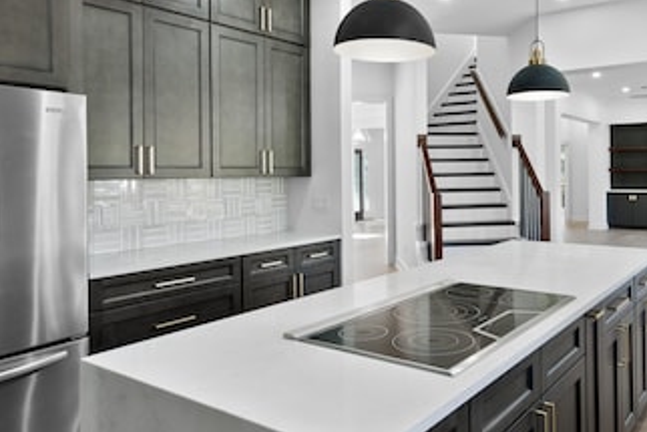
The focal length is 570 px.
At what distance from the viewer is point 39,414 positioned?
2814mm

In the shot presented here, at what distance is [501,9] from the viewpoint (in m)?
5.23

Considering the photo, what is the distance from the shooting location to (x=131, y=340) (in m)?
3.19

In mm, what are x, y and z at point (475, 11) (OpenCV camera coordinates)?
(1503, -2024, 5323)

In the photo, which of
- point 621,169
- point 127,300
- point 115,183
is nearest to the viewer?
point 127,300

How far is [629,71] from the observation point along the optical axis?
5.56 metres

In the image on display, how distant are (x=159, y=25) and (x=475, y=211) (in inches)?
176

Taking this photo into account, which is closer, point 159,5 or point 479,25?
point 159,5

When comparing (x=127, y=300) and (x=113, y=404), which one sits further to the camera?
(x=127, y=300)

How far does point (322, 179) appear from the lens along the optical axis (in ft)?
14.6

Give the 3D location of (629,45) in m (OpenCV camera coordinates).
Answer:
(2.84, -1.59, 4.77)

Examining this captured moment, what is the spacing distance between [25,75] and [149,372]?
5.99ft

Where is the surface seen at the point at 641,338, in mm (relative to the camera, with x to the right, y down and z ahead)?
(1645, 637, 2712)

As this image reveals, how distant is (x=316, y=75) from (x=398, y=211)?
12.1 feet

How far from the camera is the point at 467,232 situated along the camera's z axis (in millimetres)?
6496

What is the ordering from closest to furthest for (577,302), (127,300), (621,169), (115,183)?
1. (577,302)
2. (127,300)
3. (115,183)
4. (621,169)

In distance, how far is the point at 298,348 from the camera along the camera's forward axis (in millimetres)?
1608

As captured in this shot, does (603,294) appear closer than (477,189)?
Yes

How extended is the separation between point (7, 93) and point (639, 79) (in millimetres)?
7359

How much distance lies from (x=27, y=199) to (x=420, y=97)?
230 inches

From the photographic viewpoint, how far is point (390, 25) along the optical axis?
6.26 feet

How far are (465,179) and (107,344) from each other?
17.8 feet

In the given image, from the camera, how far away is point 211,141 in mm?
3883
